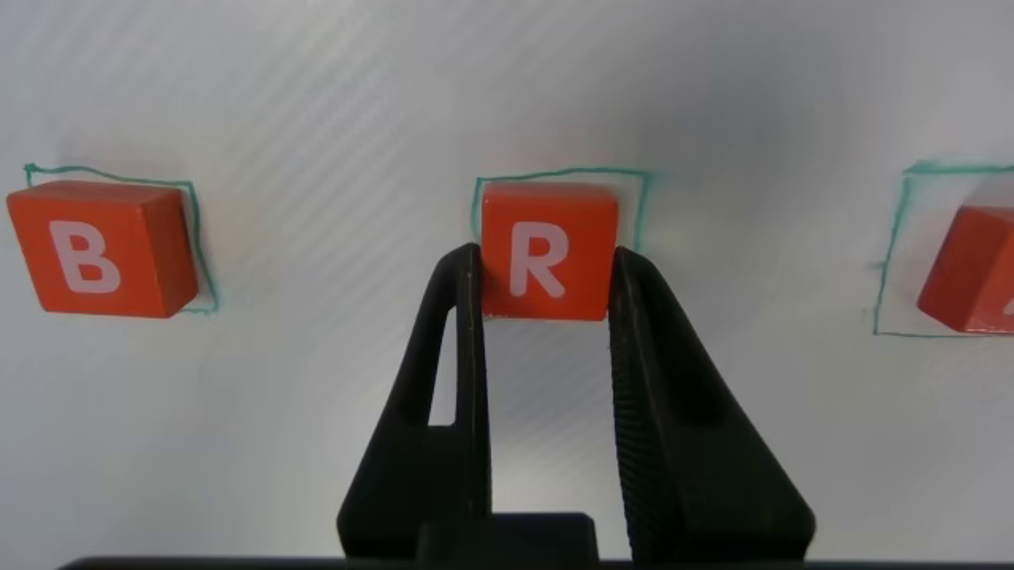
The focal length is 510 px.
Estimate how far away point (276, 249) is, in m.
0.132
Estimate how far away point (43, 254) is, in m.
0.116
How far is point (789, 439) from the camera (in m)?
0.159
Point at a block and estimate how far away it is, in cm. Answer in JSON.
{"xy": [100, 230], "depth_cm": 11.4}
